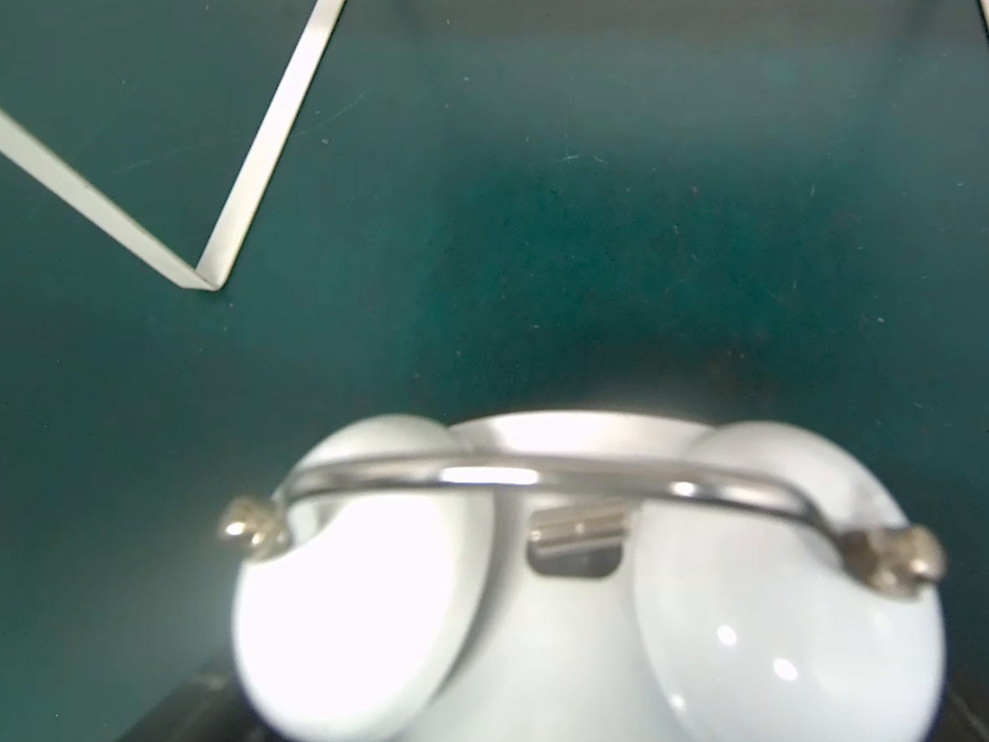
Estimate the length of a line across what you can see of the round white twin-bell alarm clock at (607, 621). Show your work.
Physical span ≈ 7.8 cm
Edge pixels: (233, 621), (941, 621)
Span in pixels = 941 - 233 = 708 px
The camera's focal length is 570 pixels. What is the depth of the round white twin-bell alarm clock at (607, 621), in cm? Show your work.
Distance from the camera = focal length · physical span / span in pixels = 570 · 7.8 / 708 = 6.3 cm
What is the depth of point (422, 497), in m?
0.067
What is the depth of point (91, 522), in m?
0.175
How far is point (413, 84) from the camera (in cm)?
24.4
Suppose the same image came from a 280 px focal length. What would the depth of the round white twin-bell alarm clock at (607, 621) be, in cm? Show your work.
Distance from the camera = focal length · physical span / span in pixels = 280 · 7.8 / 708 = 3.1 cm
